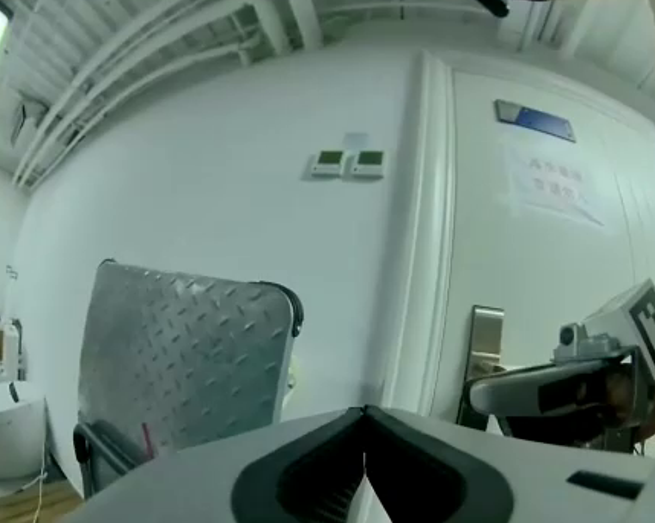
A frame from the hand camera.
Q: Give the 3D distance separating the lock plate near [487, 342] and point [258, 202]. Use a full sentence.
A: The direct distance between the lock plate near [487, 342] and point [258, 202] works out to 68.7 centimeters.
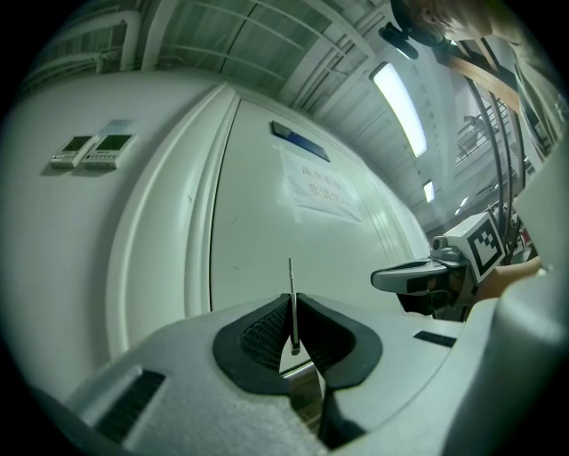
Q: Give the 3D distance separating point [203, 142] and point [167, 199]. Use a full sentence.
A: The direct distance between point [203, 142] and point [167, 199] works out to 15.2 centimeters.
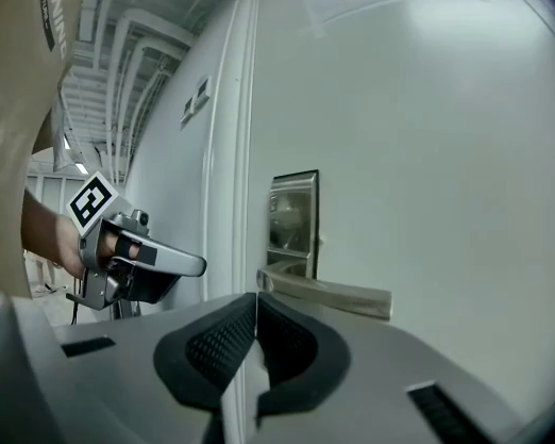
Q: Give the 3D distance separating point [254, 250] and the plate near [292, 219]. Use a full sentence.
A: The direct distance between point [254, 250] and the plate near [292, 219] works out to 9.3 centimeters.
